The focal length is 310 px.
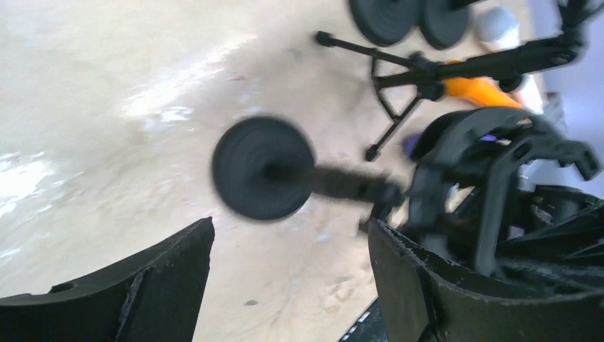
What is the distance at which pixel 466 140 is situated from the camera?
0.15 metres

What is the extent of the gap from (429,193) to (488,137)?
1.72 inches

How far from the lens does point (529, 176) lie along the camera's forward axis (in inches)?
23.41

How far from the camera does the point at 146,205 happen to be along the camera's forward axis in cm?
27.0

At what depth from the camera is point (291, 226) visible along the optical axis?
0.35 meters

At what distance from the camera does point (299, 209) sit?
34.6cm

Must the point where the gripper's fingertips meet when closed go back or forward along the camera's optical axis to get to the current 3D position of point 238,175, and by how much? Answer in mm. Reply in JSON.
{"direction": "forward", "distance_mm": 151}

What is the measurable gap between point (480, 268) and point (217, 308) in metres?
0.26

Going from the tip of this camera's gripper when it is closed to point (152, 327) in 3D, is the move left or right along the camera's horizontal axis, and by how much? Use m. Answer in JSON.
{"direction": "left", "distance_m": 0.035}

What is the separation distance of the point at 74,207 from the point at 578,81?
811 millimetres

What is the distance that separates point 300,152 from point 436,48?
0.863ft

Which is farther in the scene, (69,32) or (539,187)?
(539,187)

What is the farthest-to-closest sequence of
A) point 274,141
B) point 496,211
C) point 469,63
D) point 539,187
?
point 539,187 > point 274,141 > point 469,63 > point 496,211

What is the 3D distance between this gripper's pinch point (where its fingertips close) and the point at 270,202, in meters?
0.17

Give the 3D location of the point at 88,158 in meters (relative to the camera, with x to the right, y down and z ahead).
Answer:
(-0.176, -0.012, 0.244)

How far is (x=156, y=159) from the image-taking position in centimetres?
27.0

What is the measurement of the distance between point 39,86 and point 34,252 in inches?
4.99

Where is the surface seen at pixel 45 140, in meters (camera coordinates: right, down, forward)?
(-0.198, -0.026, 0.229)

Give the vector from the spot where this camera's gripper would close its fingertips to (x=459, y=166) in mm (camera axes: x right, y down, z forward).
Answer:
(85, -28, 4)

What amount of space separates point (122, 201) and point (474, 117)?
10.61 inches

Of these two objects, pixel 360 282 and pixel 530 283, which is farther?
pixel 360 282

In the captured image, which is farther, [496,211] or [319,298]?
[319,298]

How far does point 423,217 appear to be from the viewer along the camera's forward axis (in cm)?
15.7

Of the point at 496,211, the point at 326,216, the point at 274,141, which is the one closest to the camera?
the point at 496,211

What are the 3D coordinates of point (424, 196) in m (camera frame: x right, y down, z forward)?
(0.060, 0.012, 0.156)

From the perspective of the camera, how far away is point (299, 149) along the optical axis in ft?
1.07

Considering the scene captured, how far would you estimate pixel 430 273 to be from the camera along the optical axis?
7.9 cm
